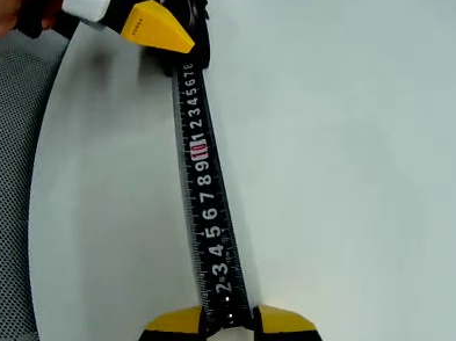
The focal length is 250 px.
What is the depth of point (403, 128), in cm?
15.5
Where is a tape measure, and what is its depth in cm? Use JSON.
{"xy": [226, 310], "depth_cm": 11.3}
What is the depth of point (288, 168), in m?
0.152
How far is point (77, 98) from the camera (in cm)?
19.3
